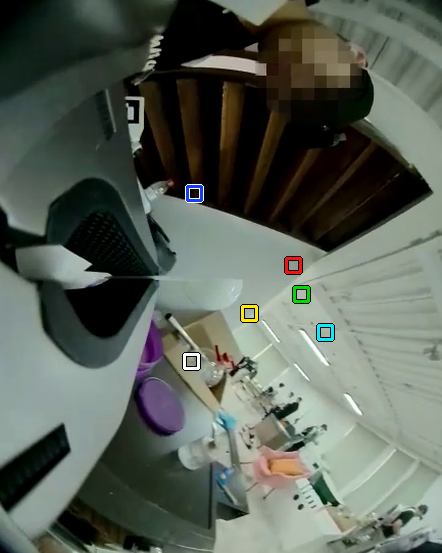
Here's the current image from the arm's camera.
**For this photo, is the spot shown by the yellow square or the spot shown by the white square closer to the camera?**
The spot shown by the white square.

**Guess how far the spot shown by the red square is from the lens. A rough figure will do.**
1.6 m.

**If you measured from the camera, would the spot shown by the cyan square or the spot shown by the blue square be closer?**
The spot shown by the blue square.

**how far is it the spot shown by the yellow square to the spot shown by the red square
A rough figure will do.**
0.7 m.

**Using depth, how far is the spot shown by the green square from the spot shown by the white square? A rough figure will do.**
2.5 m.

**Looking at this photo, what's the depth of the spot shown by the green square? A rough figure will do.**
2.7 m.

